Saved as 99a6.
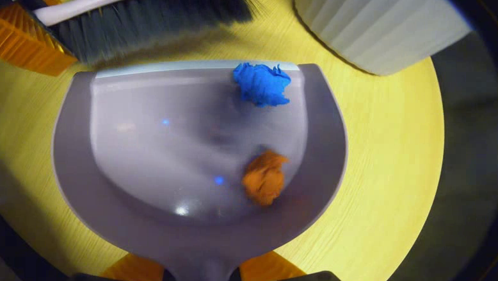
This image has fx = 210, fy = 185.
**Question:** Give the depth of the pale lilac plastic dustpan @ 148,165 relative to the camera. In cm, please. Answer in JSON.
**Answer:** {"answer_cm": 13.7}

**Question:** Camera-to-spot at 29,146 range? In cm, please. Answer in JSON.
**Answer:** {"answer_cm": 12.4}

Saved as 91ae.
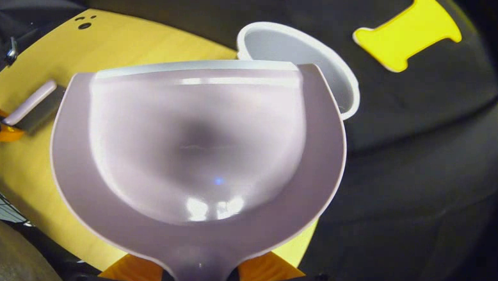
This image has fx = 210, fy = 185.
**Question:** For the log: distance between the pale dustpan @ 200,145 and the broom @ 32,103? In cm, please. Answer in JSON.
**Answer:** {"answer_cm": 33.8}

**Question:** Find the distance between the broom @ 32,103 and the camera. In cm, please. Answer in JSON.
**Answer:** {"answer_cm": 19.4}

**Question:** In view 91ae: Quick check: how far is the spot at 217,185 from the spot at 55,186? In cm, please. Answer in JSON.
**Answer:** {"answer_cm": 30.1}

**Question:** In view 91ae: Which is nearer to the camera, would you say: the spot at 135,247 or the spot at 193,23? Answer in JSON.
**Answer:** {"answer": "spot at 135,247"}

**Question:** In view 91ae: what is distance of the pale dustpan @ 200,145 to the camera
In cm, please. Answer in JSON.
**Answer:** {"answer_cm": 14.8}

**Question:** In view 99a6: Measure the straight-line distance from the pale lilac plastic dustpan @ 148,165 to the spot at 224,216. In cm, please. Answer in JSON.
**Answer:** {"answer_cm": 7.1}

